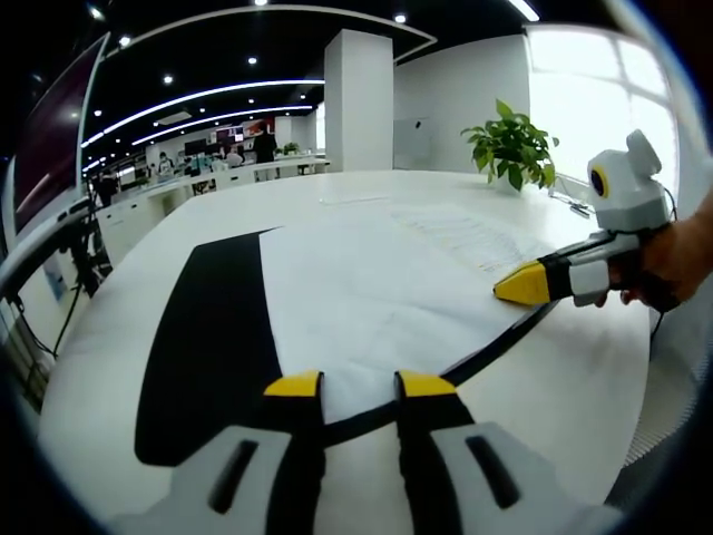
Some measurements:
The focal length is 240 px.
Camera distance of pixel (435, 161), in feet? 9.7
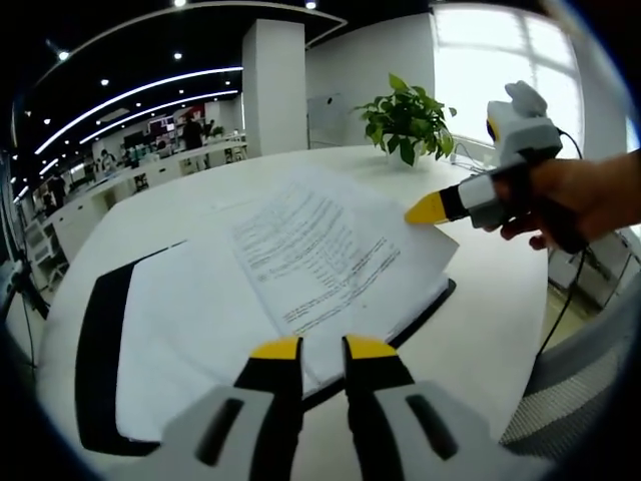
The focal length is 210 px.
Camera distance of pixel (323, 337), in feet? 0.5
